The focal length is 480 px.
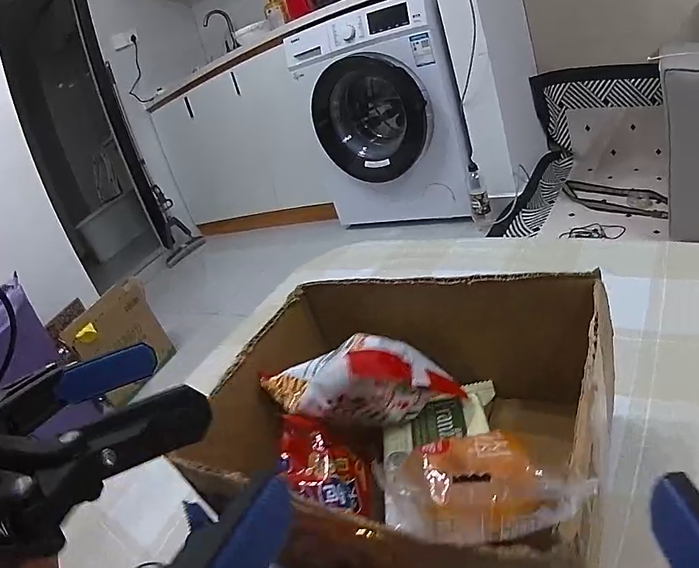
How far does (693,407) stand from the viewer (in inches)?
9.78

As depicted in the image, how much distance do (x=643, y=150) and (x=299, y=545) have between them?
7.698 ft

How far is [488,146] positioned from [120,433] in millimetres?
1876

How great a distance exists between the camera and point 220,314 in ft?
6.638

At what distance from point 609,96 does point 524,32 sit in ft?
1.713

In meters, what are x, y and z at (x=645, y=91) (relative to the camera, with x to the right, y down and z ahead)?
(1.285, -0.956, 1.760)

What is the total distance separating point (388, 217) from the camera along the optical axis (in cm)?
218.6

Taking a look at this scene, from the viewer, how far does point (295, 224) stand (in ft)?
8.894

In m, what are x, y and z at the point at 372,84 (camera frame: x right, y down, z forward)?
(0.058, -0.840, 1.882)

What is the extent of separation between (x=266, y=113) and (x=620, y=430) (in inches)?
93.76

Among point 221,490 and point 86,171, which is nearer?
point 221,490

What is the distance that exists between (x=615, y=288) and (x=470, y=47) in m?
1.509

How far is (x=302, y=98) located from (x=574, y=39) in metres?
1.349

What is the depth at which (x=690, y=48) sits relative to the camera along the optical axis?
1278mm

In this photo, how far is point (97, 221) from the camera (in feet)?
10.905

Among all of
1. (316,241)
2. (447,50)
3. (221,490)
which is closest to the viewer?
(221,490)

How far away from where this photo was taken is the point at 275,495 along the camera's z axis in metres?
0.104

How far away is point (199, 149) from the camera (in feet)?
9.169

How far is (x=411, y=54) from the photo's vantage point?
168.3cm

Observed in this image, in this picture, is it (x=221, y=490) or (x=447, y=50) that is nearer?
(x=221, y=490)

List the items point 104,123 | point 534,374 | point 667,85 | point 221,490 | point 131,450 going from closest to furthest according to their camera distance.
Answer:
point 131,450
point 221,490
point 534,374
point 667,85
point 104,123

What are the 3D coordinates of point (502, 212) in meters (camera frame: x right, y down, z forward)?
(0.616, -0.305, 1.873)

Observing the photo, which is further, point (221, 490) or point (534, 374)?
point (534, 374)
